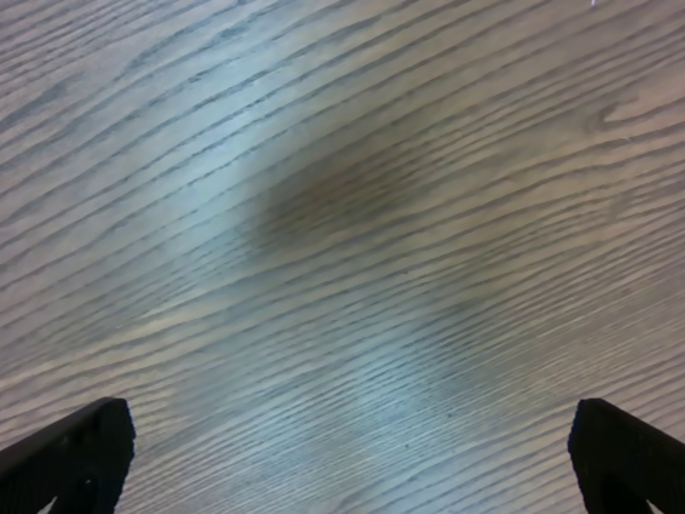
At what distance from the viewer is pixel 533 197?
0.820 ft

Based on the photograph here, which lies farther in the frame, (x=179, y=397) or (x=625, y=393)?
(x=625, y=393)

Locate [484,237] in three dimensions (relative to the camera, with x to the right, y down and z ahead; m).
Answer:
(0.078, -0.011, 0.254)

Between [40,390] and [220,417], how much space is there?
0.100 metres

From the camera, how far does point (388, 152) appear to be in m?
0.236

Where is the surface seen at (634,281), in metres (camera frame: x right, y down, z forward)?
(0.172, 0.015, 0.271)

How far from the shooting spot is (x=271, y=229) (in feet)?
0.795

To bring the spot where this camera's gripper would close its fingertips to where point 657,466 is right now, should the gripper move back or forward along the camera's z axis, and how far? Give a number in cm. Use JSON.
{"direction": "back", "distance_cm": 2.6}

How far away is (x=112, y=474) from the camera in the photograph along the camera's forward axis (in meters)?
0.088

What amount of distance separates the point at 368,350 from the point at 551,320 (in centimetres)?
11.0

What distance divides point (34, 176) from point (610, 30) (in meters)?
0.293

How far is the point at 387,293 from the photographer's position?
0.259 metres

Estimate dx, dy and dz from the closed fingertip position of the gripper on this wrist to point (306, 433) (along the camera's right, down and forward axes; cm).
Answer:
(-2.2, 7.2, 18.5)

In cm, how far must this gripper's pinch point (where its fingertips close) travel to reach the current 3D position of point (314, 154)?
16.3

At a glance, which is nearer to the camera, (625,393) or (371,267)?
(371,267)

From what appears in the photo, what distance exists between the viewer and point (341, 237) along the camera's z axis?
24.7cm

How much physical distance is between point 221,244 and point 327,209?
58mm

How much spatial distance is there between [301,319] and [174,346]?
0.236 ft

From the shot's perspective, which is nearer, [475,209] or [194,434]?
[475,209]

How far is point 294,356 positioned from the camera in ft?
0.868

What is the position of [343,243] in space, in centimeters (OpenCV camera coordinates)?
(0.0, -0.7, 24.8)

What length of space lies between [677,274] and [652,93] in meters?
0.108

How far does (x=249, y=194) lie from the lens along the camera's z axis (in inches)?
9.30

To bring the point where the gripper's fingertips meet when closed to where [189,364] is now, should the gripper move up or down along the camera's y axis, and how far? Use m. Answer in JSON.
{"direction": "down", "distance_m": 0.026}

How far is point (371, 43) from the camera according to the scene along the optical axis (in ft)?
0.723

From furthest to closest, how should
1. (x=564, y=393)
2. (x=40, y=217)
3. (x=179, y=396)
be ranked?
(x=564, y=393)
(x=179, y=396)
(x=40, y=217)

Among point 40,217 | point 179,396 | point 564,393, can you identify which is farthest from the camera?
point 564,393
